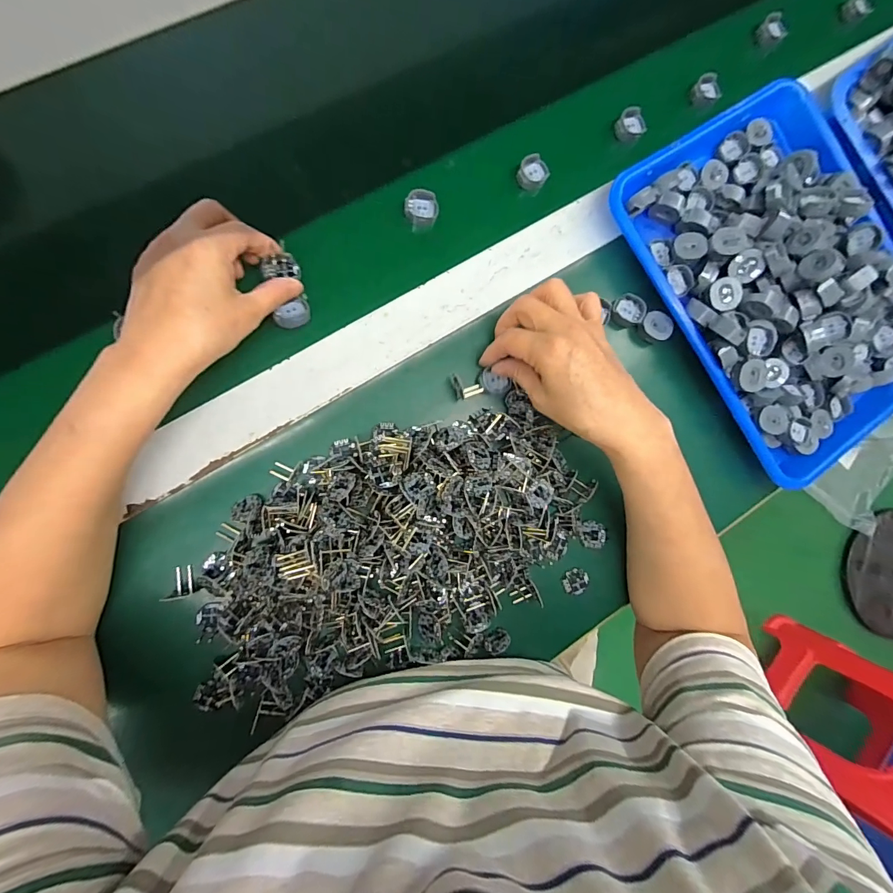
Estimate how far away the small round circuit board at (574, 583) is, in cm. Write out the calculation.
Edges: (561, 580), (589, 580)
Physical size: about 2.6 cm
Size in pixels = 589 - 561 = 28 px
Focal length: about 420 px
Depth = focal length * physical size / size in pixels = 420 * 2.6 / 28 = 39.0 cm
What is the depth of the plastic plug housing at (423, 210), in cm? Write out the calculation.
Edges: (420, 188), (420, 231)
Physical size: about 3.8 cm
Size in pixels = 231 - 188 = 43 px
Depth = focal length * physical size / size in pixels = 420 * 3.8 / 43 = 37.1 cm
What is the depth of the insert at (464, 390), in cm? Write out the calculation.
Edges: (451, 387), (483, 387)
Physical size: about 2.8 cm
Size in pixels = 483 - 451 = 32 px
Depth = focal length * physical size / size in pixels = 420 * 2.8 / 32 = 36.8 cm
